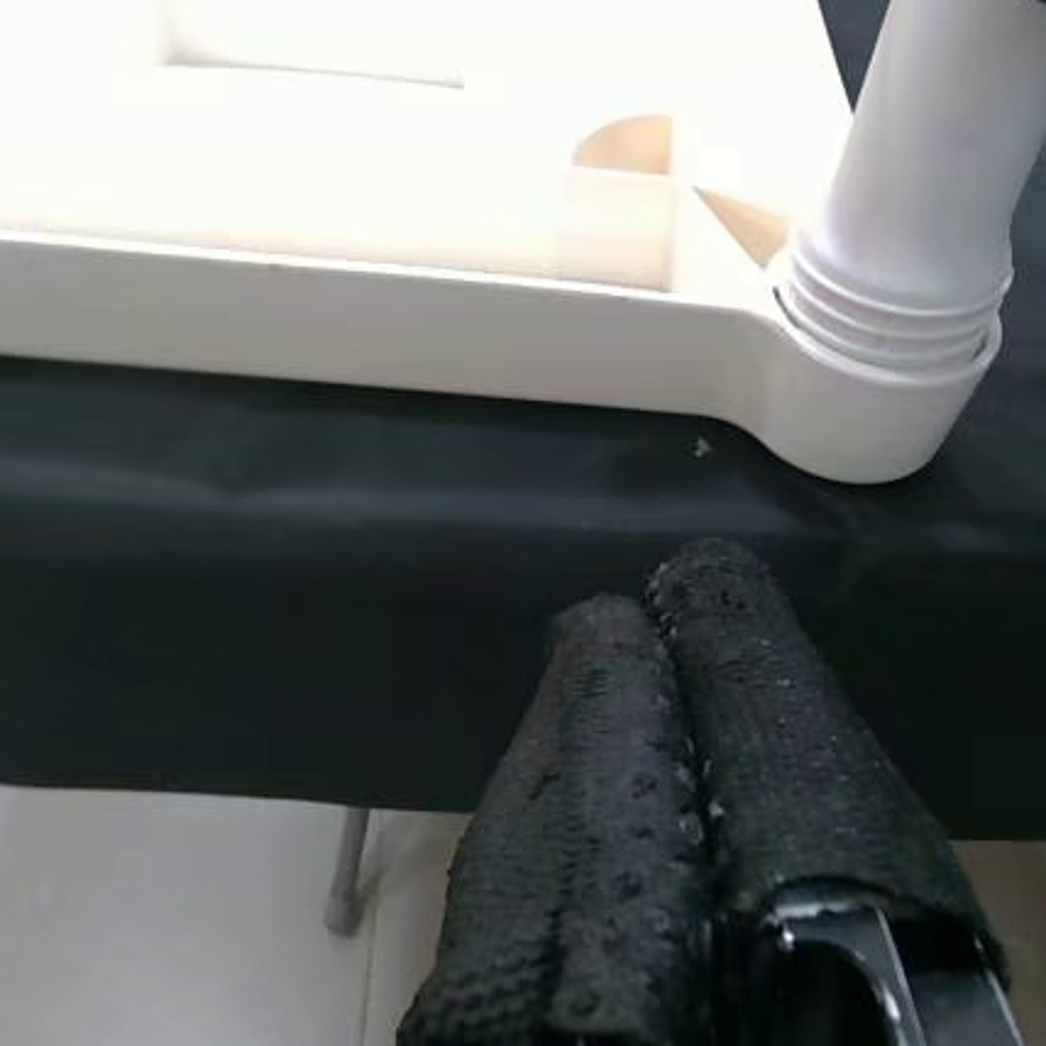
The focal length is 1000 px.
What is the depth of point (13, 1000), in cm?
78.8
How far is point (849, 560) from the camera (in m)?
0.25
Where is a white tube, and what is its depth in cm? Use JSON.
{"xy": [893, 279], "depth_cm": 23.4}
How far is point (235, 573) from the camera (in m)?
0.25
